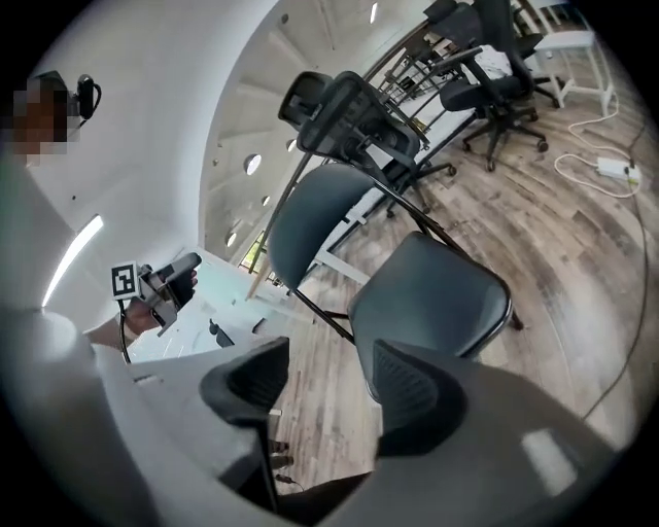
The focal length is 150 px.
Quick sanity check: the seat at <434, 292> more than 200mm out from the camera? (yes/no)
Yes.
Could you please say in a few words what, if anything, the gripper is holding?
Nothing, its jaws look empty
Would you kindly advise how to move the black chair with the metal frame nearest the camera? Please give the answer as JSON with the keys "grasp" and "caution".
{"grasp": "Hold the metal frame firmly, near the backrest", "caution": "Lift it steadily and keep fingers clear of any joints in the frame, in case it folds"}
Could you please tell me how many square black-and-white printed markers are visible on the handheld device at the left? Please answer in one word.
One
